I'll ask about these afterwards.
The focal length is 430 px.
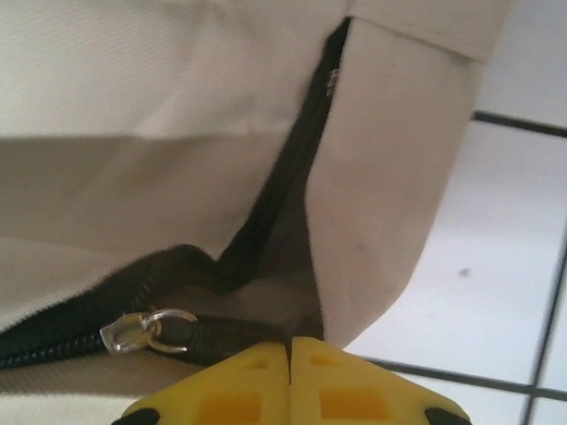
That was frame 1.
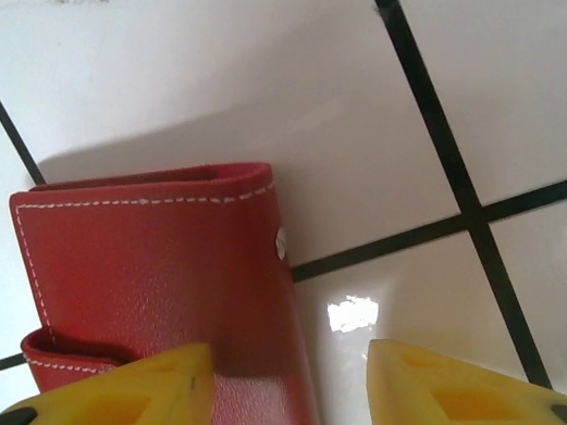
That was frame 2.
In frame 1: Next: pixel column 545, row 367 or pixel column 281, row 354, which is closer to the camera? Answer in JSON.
{"estimate": "pixel column 281, row 354"}

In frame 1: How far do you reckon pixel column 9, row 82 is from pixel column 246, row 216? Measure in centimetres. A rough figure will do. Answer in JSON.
{"estimate_cm": 9}

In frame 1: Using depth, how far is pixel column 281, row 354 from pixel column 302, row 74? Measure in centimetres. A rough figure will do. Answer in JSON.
{"estimate_cm": 10}

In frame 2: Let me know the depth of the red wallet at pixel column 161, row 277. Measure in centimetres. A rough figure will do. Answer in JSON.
{"estimate_cm": 9}

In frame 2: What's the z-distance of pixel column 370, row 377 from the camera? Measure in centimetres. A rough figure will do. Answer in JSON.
{"estimate_cm": 9}

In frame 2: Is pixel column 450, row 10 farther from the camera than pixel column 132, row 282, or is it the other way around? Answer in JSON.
{"estimate": "pixel column 132, row 282"}

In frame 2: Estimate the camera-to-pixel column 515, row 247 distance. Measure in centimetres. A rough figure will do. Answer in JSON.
{"estimate_cm": 8}

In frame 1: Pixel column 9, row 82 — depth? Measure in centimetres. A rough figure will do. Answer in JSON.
{"estimate_cm": 13}

